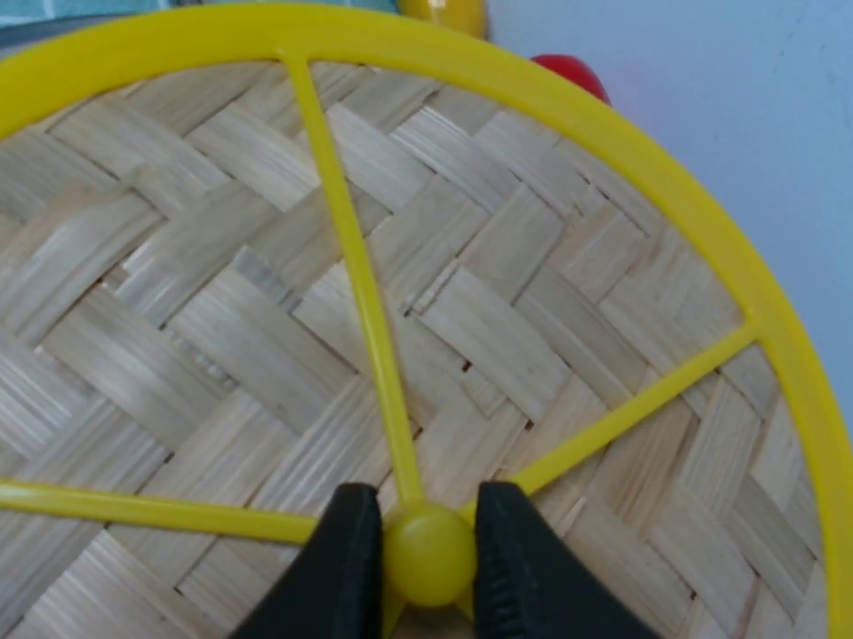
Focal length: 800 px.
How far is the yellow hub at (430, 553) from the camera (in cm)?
10.1
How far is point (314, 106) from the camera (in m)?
0.141
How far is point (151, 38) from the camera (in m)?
0.134
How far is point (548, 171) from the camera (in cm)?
15.1
